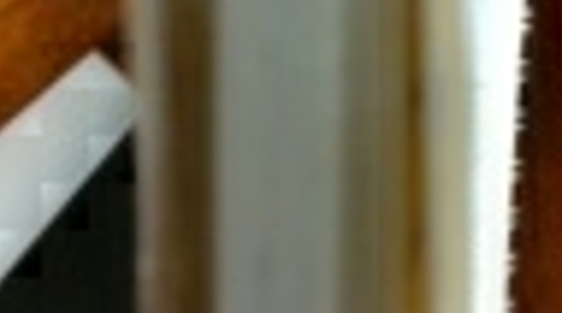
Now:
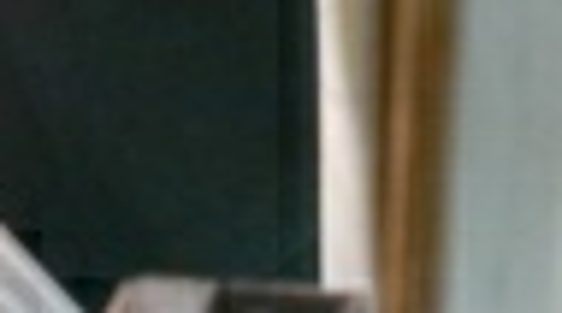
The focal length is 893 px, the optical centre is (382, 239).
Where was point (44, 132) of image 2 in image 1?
out of view
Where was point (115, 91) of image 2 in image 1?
out of view
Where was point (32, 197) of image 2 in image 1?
out of view
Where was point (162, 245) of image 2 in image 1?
out of view
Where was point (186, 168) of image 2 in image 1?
out of view
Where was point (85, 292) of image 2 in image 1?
out of view
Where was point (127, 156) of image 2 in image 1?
out of view
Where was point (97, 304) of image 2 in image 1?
out of view
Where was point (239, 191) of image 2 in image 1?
out of view
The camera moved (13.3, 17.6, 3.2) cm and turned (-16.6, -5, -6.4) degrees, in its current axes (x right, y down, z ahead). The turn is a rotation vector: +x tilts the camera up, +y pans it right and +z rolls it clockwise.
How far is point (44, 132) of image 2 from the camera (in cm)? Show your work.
Match in image 1: out of view, so can't triangulate
Estimated depth ≈ 68.7 cm
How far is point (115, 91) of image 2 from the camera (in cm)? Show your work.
Match in image 1: out of view, so can't triangulate
Estimated depth ≈ 66.5 cm
